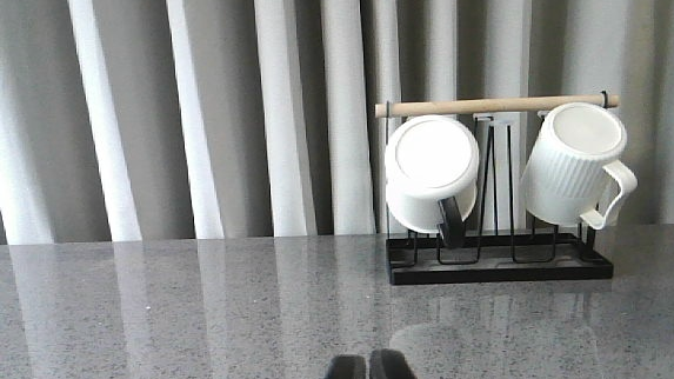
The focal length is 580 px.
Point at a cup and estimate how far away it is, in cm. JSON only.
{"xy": [581, 140], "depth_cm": 53.2}
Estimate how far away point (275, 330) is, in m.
0.492
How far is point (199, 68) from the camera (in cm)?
72.3
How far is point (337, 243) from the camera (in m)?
0.744
